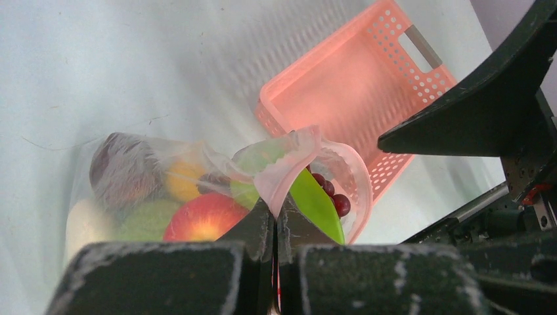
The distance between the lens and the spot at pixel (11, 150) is 33 cm.
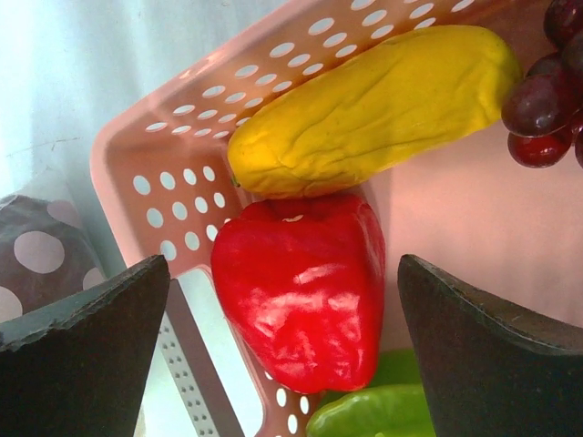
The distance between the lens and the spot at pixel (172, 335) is 15 cm.
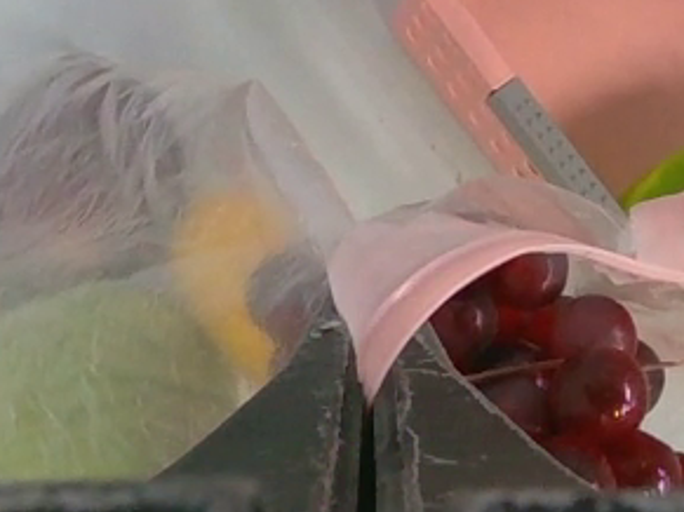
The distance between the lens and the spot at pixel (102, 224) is 40 cm.
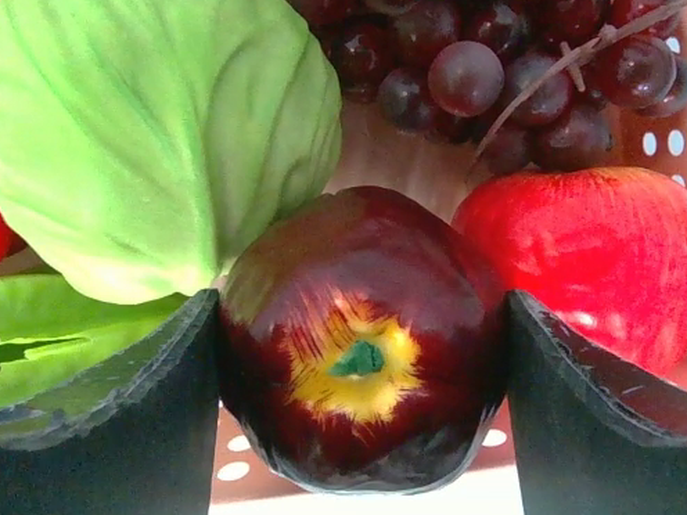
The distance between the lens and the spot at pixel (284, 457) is 11 cm.
